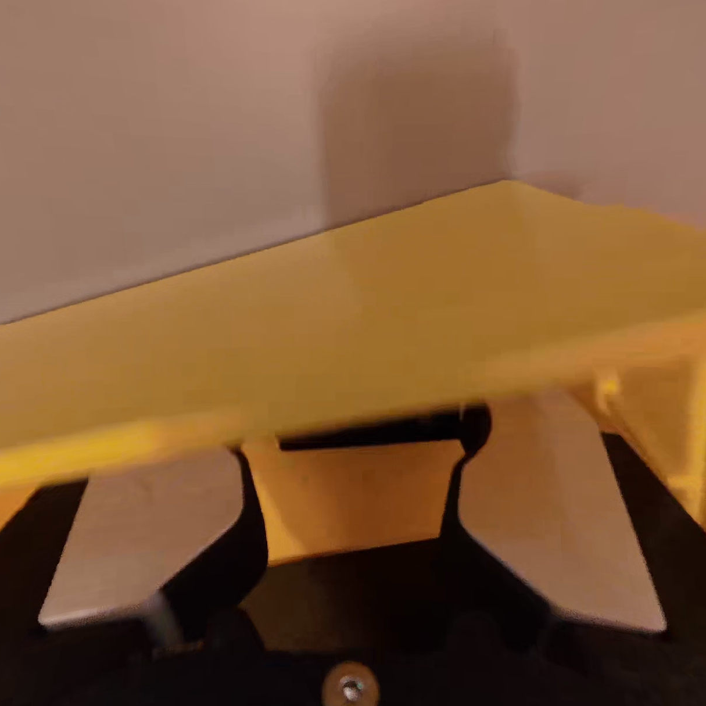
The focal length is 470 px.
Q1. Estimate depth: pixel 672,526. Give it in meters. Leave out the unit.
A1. 0.070

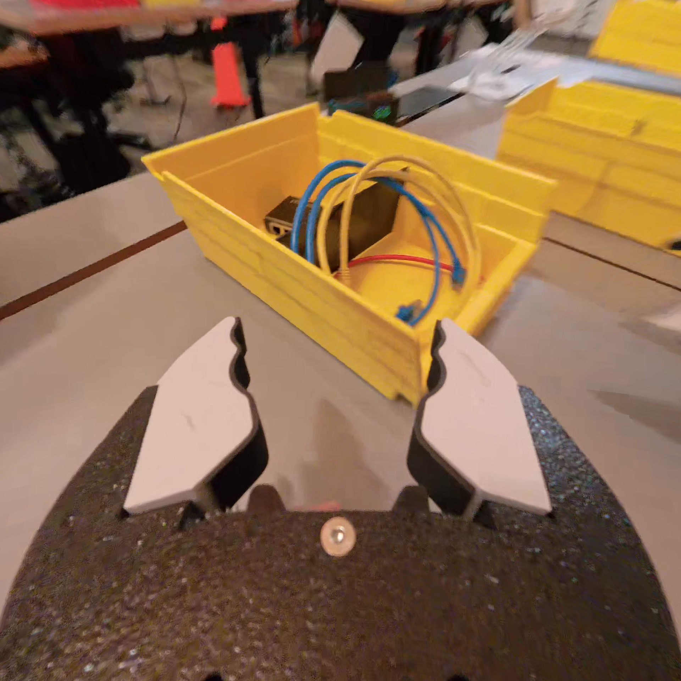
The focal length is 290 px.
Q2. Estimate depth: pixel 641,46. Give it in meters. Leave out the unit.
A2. 0.624

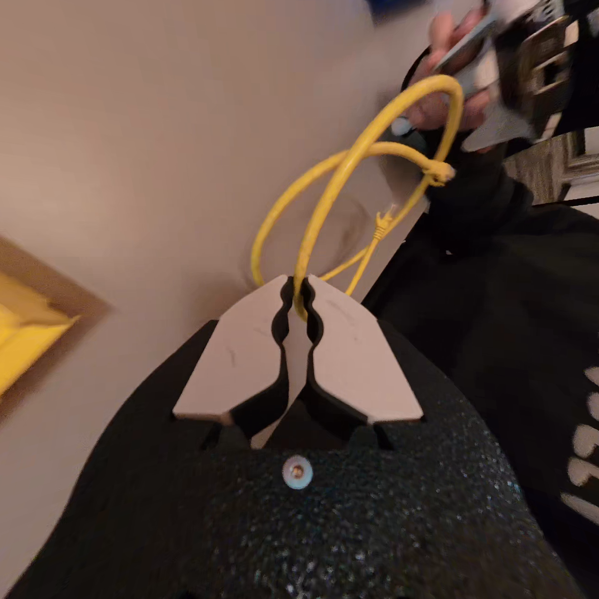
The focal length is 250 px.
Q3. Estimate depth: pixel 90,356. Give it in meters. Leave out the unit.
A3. 0.194

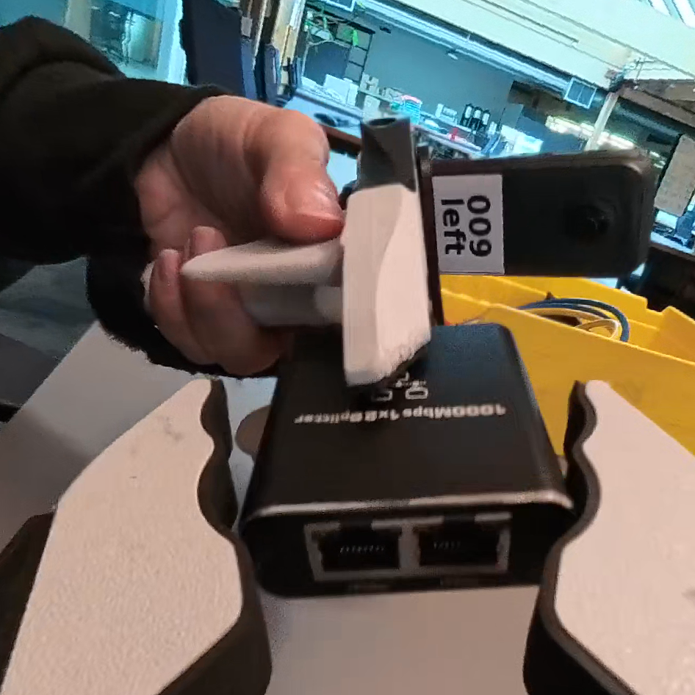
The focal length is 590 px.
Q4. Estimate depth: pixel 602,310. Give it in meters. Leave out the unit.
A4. 0.512

